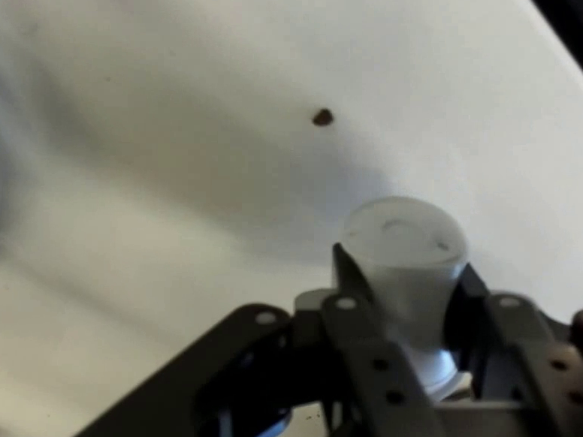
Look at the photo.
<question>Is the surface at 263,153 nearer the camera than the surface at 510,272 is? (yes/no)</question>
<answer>Yes.</answer>
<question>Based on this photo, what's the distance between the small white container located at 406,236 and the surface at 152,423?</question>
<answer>8.9 cm.</answer>
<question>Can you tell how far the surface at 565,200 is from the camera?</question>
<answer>18.4 cm.</answer>
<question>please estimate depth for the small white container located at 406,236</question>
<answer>15.3 cm.</answer>
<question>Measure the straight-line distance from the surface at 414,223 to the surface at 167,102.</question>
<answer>7.9 cm.</answer>
